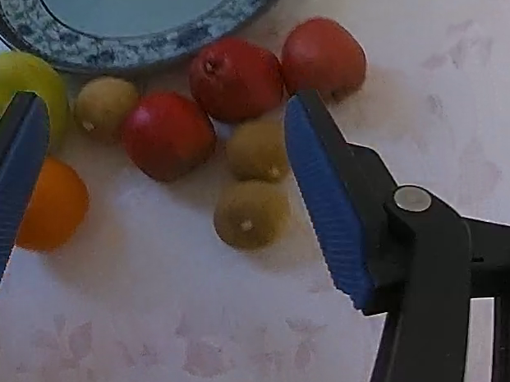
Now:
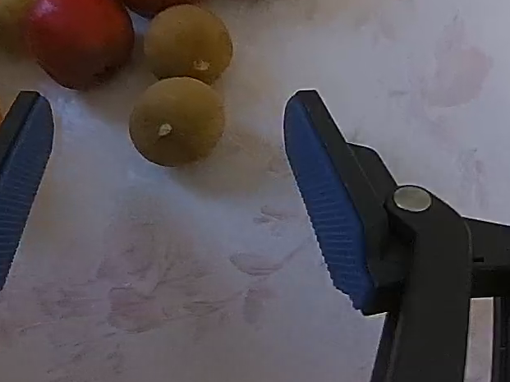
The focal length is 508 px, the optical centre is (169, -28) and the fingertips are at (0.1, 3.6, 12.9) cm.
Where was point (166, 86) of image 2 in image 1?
[244, 188]
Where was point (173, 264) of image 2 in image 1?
[240, 324]
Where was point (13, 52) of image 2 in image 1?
[104, 147]
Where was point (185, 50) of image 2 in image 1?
[262, 160]
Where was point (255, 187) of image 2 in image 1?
[309, 264]
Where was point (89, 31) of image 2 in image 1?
[179, 138]
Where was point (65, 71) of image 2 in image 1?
[159, 170]
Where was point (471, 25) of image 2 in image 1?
[488, 141]
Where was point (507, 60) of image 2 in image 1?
out of view
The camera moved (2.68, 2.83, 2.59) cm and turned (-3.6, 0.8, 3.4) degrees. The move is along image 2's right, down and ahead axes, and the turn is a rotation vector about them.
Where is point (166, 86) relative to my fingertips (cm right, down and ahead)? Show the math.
Match in image 1: (244, 188)
Lens distortion: too large to triangulate
Depth ≈ 12.4 cm
Right of the camera = (x - centre x) × depth / focal length = (166 - 169) × 12.4 / 508 = -0.1 cm
Down from the camera = (y - centre y) × depth / focal length = (86 - (-28)) × 12.4 / 508 = 2.8 cm
Offset = (right, down, depth) - fingertips = (-0.1, 2.8, 12.4) - (0.1, 3.6, 12.9) = (-0.2, -0.8, -0.5) cm
Between the fingers? yes
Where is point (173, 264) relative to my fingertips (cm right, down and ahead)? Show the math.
Match in image 1: (240, 324)
Lens distortion: too large to triangulate
Depth ≈ 11.4 cm
Right of the camera ≈ 0.1 cm
Down from the camera ≈ 7.4 cm
Offset = (right, down, depth) - fingertips = (0.1, 7.4, 11.4) - (0.1, 3.6, 12.9) = (0.0, 3.8, -1.5) cm
Between the fingers? no
